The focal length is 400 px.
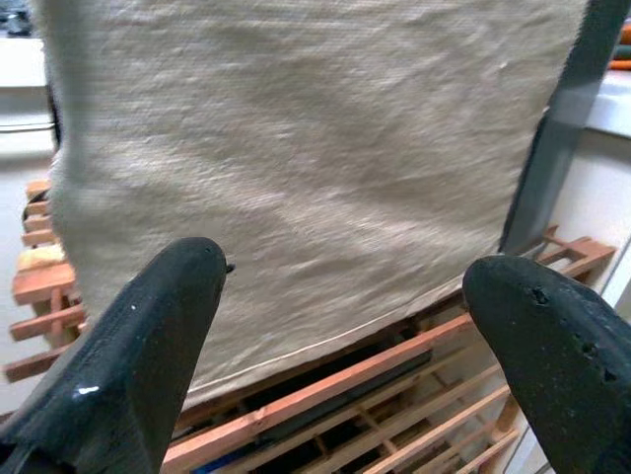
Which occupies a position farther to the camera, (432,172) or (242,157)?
(432,172)

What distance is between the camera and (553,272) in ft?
0.253

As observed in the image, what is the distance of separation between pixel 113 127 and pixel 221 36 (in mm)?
58

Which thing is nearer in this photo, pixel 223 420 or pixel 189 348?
pixel 189 348

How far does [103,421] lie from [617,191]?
540 millimetres

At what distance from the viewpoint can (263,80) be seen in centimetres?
17.3

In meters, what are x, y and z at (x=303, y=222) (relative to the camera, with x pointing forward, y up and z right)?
(0.217, 0.006, -0.006)

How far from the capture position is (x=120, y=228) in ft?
0.582

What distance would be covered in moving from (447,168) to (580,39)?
0.452ft

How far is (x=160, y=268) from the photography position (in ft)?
0.250

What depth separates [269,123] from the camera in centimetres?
18.4

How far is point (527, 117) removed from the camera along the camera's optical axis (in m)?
0.282

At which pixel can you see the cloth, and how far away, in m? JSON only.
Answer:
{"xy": [296, 148], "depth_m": 0.197}

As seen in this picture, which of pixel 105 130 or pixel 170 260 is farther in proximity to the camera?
pixel 105 130

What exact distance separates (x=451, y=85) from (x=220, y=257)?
189 mm

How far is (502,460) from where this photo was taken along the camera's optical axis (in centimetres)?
64.3

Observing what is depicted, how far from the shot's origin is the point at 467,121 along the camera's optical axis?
24.9 cm

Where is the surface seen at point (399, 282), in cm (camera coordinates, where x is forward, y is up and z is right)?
(28.3, -3.6, 6.3)
